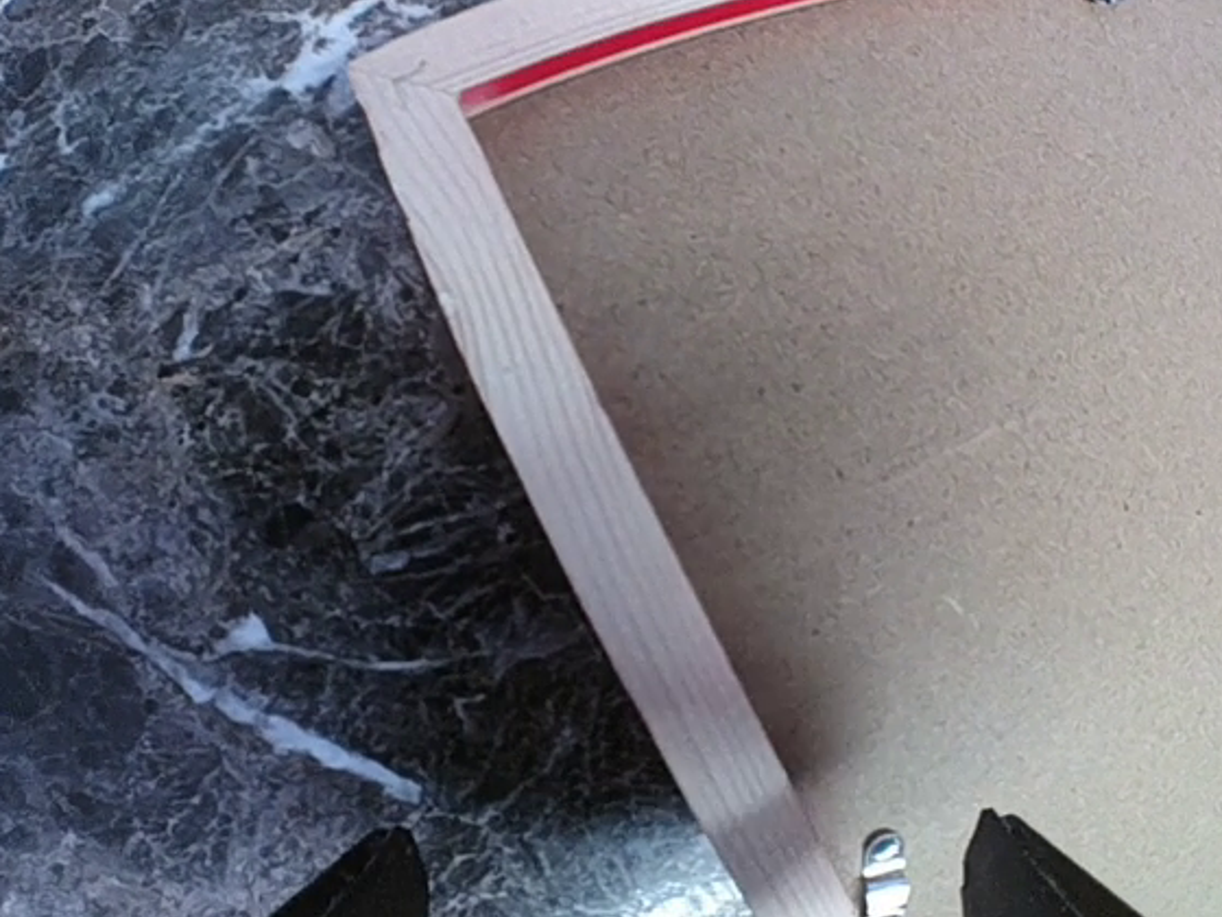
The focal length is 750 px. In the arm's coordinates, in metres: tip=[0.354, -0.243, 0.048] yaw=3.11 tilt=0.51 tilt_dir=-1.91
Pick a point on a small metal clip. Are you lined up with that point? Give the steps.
Small metal clip: at (884, 852)
Going straight down, the gripper lands at: (663, 791)
Error right in the image ≈ 0.039 m
Error up in the image ≈ -0.014 m
Image right, in the arm's axes = (cos(yaw), sin(yaw)) = (cos(3.11), sin(3.11)) = (-1.000, 0.032)
Image up, in the arm's axes = (-sin(yaw), cos(yaw)) = (-0.032, -1.000)
Move = error right × image right + error up × image up = 0.039 × (-1.000, 0.032) + (-0.014) × (-0.032, -1.000) = (-0.039, 0.015) m
Target = tip + move = (0.354, -0.243) + (-0.039, 0.015) = (0.315, -0.228) m
Distance to move = √((-0.039)² + 0.015²) = 0.042 m
Lined up (within 0.02 m)? 0.042 ≥ 0.02, so no
